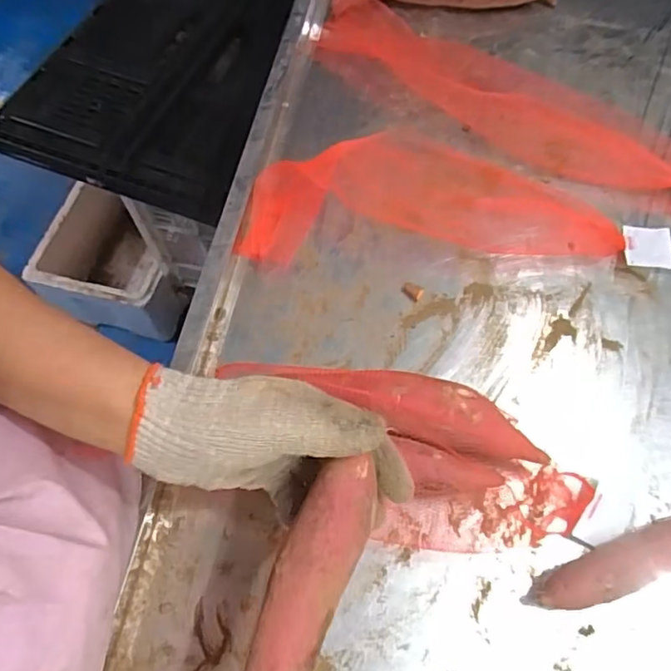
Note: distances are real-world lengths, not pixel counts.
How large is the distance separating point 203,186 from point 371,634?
62.4cm

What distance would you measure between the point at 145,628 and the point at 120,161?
613 millimetres

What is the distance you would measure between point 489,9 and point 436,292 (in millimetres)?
368

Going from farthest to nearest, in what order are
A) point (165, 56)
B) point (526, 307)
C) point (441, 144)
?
point (165, 56)
point (441, 144)
point (526, 307)

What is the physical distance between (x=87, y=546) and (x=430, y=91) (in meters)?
0.501

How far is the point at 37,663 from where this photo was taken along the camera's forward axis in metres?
0.276

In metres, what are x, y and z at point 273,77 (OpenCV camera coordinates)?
(-0.061, -0.255, 0.566)

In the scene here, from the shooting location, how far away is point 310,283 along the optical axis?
0.493 meters

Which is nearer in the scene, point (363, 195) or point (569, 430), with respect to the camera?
point (569, 430)

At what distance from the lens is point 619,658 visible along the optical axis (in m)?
0.363

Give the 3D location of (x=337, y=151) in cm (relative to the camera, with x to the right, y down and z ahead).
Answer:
(0.2, -16.7, 51.8)

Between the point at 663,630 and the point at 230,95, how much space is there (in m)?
0.848

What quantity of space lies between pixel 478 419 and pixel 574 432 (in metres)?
0.094

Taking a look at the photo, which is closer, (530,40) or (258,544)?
(258,544)

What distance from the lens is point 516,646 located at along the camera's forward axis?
36.8 cm

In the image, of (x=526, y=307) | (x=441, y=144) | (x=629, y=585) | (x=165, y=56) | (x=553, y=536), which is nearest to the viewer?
(x=629, y=585)

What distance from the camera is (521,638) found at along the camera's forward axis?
37.0cm

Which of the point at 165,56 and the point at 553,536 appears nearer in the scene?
the point at 553,536

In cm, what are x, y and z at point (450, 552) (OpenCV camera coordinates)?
(8.0, 15.0, 39.4)

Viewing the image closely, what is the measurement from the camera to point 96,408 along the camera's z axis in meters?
0.281

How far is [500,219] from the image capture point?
1.678 ft

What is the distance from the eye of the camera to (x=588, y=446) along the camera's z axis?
421 millimetres

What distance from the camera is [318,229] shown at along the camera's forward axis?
0.512 m
